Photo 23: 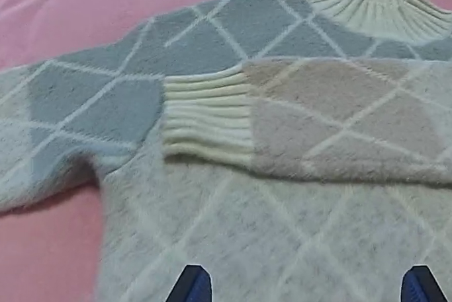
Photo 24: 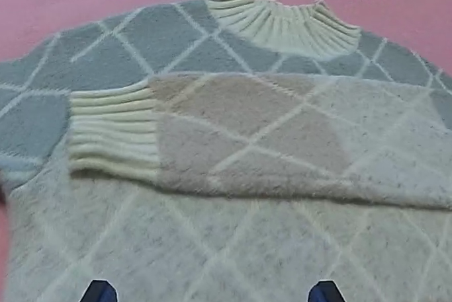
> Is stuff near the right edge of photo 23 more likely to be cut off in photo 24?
no
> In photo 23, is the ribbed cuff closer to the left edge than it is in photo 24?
no
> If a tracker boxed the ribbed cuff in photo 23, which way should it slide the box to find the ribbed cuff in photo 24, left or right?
left
